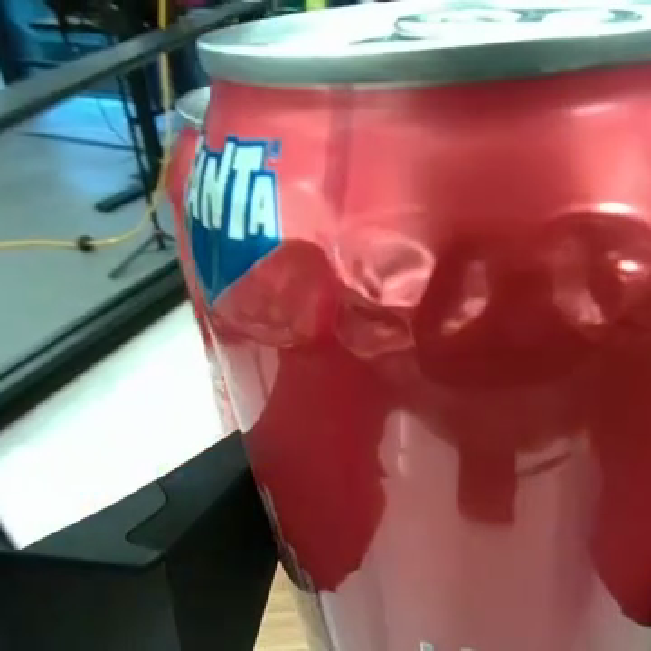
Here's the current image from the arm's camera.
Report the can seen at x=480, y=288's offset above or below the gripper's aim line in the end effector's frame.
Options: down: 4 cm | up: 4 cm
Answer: up: 4 cm
